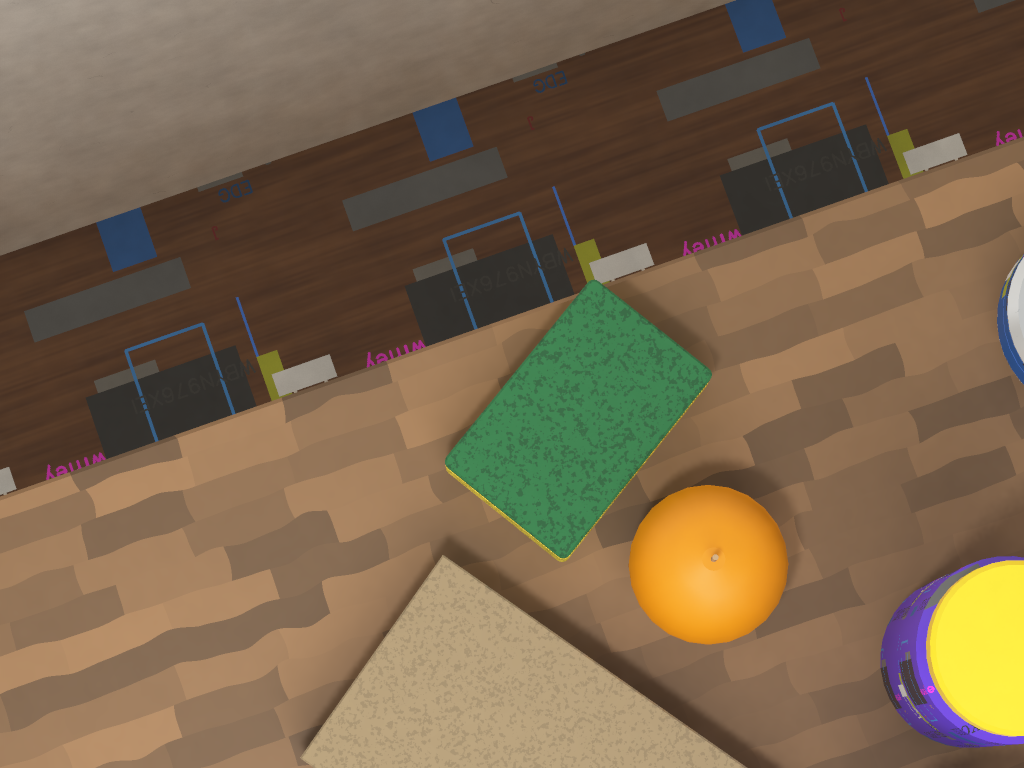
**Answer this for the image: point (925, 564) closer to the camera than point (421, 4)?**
yep

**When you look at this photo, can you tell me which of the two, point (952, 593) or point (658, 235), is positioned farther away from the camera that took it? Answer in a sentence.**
Between point (952, 593) and point (658, 235), the one lying at greater depth is point (658, 235).

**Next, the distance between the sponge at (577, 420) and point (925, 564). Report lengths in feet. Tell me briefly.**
distance from the sponge at (577, 420) to point (925, 564) is roughly 0.6ft

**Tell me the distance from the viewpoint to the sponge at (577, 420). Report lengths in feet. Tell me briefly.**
The sponge at (577, 420) is at a depth of 4.2ft.

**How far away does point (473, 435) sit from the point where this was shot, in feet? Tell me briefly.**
The distance between the lens and point (473, 435) is 4.2ft.

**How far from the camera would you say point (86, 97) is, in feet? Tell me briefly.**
The picture puts point (86, 97) at a depth of 6.3ft.

